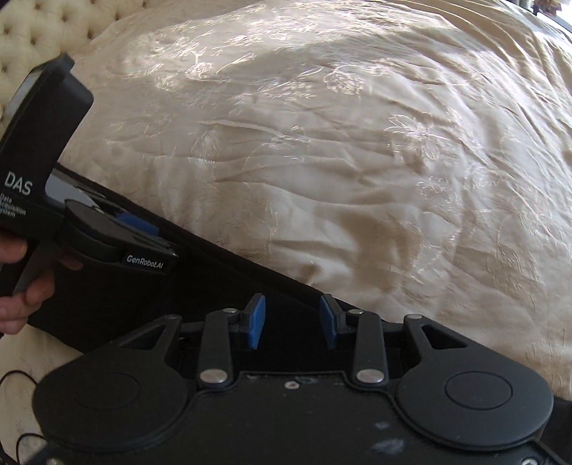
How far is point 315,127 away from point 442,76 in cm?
25.2

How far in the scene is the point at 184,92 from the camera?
0.36 metres

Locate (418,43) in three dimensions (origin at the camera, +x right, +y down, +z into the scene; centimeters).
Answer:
(24.9, -37.9, 39.0)

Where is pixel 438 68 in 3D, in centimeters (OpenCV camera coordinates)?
(23.7, -26.8, 32.8)

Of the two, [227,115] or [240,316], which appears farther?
[227,115]

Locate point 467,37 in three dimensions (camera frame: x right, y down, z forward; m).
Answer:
(0.435, -0.485, 0.417)

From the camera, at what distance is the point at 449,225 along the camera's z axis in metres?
0.20

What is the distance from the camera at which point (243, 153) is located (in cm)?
25.9

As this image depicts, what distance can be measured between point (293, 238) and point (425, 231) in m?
0.11

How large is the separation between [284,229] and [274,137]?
0.365ft

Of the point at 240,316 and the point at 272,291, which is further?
the point at 272,291

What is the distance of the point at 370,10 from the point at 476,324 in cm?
80.1

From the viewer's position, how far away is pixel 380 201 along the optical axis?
0.705 feet

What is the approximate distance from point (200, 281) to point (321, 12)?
0.75 m

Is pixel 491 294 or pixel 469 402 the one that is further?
pixel 491 294

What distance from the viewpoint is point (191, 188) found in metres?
0.25

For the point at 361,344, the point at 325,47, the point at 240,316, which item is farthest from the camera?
the point at 325,47

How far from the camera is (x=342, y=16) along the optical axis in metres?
0.51

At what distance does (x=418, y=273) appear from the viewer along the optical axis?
18.2 centimetres

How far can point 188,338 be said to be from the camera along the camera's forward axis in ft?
0.25

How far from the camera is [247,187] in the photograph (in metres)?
0.24

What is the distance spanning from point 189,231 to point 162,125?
0.20 m

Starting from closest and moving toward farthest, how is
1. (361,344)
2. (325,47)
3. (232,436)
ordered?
(232,436), (361,344), (325,47)
